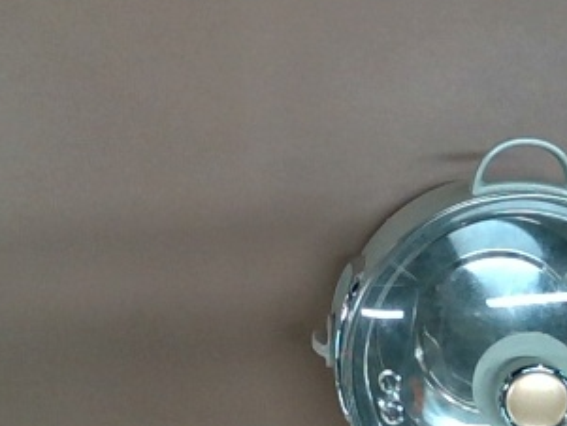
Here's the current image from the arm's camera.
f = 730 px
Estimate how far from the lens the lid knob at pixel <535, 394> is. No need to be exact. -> About 43 cm from the camera.
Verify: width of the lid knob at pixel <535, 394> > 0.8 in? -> yes
